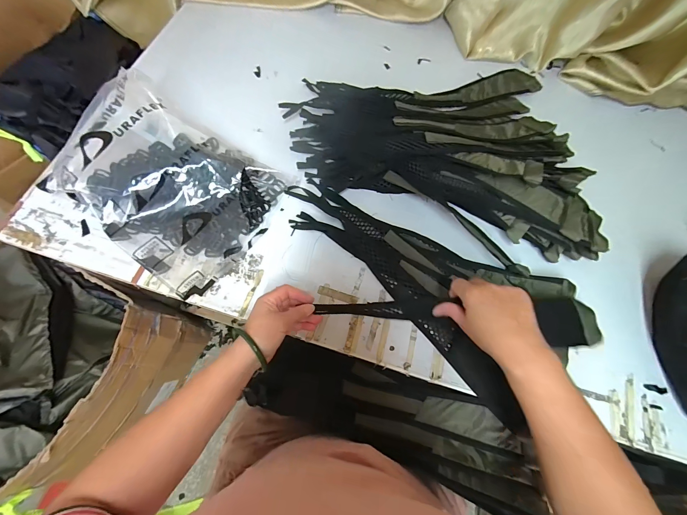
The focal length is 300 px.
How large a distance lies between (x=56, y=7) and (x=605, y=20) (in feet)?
5.83

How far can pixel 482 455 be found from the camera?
1.479ft

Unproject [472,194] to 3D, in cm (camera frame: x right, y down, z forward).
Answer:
(23.1, -11.3, 53.2)

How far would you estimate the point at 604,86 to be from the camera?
0.66 meters

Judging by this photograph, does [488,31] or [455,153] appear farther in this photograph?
[488,31]

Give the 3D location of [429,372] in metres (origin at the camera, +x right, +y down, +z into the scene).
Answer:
(0.135, 0.180, 0.466)

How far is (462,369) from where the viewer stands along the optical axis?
467 mm

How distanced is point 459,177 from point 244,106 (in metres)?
0.47

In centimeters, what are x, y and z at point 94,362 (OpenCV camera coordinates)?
(-60.7, 25.7, 72.6)

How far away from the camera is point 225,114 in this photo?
632 millimetres

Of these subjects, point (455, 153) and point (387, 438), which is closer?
point (387, 438)

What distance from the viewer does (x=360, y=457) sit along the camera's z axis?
377mm

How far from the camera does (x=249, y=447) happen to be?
0.45 m

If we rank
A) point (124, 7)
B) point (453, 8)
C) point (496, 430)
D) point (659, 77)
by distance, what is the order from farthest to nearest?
point (124, 7)
point (453, 8)
point (659, 77)
point (496, 430)

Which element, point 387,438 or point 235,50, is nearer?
point 387,438

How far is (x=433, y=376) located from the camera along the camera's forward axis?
0.46m

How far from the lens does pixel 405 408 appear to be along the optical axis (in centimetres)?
46.5

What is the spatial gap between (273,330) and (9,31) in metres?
1.62

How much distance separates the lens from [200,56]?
675 mm

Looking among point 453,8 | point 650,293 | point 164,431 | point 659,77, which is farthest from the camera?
point 453,8

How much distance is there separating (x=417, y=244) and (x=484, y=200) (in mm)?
144

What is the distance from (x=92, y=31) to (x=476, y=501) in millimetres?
1391

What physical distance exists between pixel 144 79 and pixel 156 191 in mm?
209
